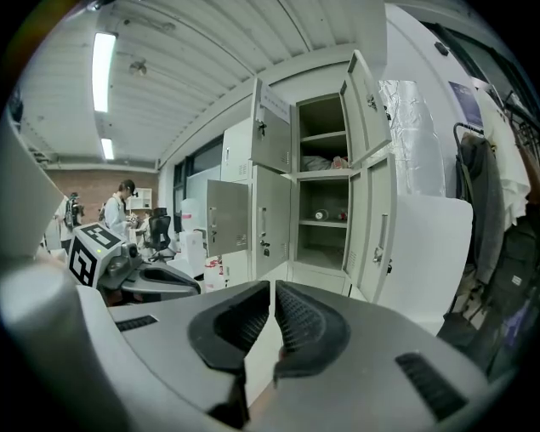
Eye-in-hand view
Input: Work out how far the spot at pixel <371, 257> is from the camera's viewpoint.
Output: The depth is 323 mm.
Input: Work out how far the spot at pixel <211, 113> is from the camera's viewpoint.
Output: The depth is 1742 mm.
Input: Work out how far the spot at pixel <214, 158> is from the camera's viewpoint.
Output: The depth is 2429 mm.
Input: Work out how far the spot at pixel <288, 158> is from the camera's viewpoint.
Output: The depth is 618 mm.
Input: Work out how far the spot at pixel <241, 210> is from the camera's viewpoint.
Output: The depth is 790 mm.
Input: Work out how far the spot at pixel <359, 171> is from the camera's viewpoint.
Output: The depth is 404 mm.
